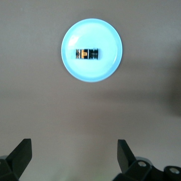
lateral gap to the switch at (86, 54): right: 1.8cm
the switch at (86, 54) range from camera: 43.1cm
